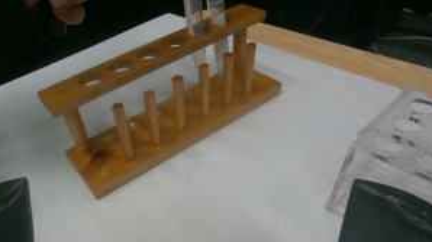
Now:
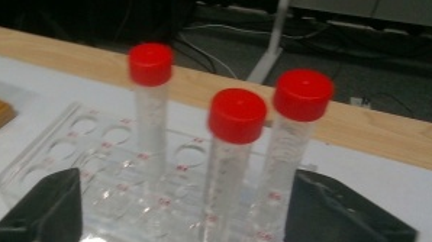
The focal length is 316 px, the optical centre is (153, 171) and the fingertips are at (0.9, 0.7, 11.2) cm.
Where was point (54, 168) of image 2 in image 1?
[406, 138]
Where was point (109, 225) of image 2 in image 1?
out of view
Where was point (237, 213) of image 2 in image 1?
out of view
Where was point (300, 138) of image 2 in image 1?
out of view
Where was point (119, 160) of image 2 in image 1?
out of view
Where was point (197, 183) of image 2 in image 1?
out of view
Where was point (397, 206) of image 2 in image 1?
out of view
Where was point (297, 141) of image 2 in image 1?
out of view
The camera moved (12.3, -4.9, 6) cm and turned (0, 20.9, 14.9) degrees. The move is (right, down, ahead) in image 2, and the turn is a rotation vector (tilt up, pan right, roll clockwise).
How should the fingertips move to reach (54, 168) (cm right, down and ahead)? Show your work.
Match in image 1: (406, 138)
Lens distortion: small
Without the rotation = (406, 138) rotated by (0, -20.9, -14.9) degrees = (242, 104)
Parallax in x = 242 - 54 = 188 px
Pixels from centre = 242 - 153 = 89 px
Depth = (focal length · move right - pixels from centre · move ahead) / parallax = (316 · 12.3 - 89 · 6) / 188 = (3886.8 - 534) / 188 = 3352.8 / 188 = 17.8 cm
Right of the camera = (x - centre x) · depth / focal length = (54 - 153) · 17.8 / 316 = -5.6 cm
Down from the camera = (y - centre y) · depth / focal length = (168 - 171) · 17.8 / 316 = -0.2 cm
Offset = (right, down, depth) - fingertips = (-5.6, -0.2, 17.8) - (0.9, 0.7, 11.2) = (-6.5, -0.9, 6.6) cm
Would the fingertips close on that exact spot? no
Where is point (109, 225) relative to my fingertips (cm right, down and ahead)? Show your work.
Match in image 1: out of view, so can't triangulate
Estimated depth ≈ 15.1 cm
Right of the camera = (x - centre x) · depth / focal length = (109 - 153) · 15.1 / 316 = -2.1 cm
Down from the camera = (y - centre y) · depth / focal length = (225 - 171) · 15.1 / 316 = 2.6 cm
Offset = (right, down, depth) - fingertips = (-2.1, 2.6, 15.1) - (0.9, 0.7, 11.2) = (-3.0, 1.9, 3.9) cm
Would the fingertips close on that exact spot? no
